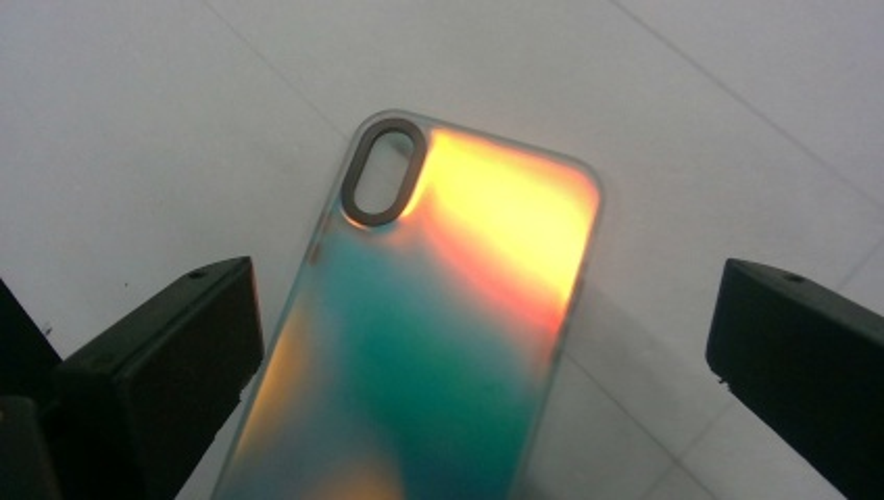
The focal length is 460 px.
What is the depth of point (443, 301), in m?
0.13
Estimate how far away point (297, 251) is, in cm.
13.7
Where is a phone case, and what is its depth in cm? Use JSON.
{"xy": [438, 344], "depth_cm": 12.8}
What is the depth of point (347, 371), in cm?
12.9
